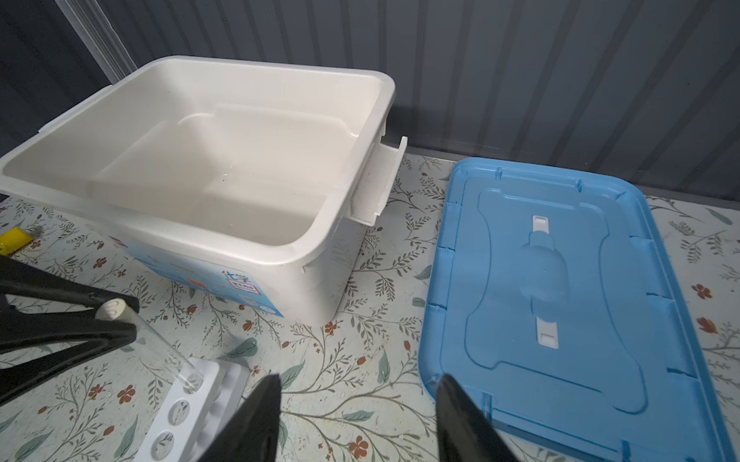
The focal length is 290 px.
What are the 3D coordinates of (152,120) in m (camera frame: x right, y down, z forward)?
(-0.284, -0.134, 0.362)

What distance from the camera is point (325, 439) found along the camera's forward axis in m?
0.264

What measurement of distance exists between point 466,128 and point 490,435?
0.473 meters

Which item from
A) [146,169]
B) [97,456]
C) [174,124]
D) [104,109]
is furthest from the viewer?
[174,124]

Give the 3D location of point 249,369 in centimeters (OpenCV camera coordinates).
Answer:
(-12.7, 13.5, 30.1)

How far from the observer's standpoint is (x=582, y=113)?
40.6 cm

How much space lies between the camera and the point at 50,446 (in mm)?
266

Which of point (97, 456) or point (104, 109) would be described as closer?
point (97, 456)

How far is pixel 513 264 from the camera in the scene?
0.353 m

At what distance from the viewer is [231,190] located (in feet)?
1.494

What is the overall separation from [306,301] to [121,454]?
22.2 centimetres

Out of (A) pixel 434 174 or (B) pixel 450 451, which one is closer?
(B) pixel 450 451

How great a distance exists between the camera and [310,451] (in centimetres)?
25.9

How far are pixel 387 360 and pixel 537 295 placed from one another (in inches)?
7.03

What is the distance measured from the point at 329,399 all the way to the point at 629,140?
1.636 ft

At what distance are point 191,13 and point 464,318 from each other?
633mm

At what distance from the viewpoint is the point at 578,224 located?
0.382 m

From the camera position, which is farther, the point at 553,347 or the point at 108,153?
the point at 108,153

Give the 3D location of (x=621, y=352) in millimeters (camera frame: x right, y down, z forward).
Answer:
(241, 109, 292)

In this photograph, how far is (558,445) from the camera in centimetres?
25.0

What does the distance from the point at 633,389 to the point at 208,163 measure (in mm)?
576

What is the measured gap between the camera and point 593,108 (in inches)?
15.64

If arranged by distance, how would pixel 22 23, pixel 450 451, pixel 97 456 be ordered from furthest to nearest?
1. pixel 22 23
2. pixel 97 456
3. pixel 450 451
